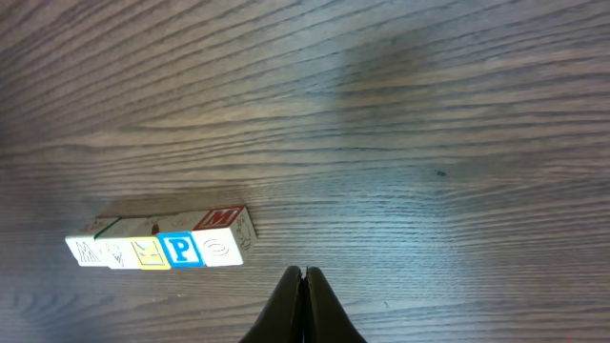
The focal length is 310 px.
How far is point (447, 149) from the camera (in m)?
0.180
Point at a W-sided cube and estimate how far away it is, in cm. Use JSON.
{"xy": [88, 253], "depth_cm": 24.5}
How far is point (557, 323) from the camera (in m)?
0.210
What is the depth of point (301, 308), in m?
0.079
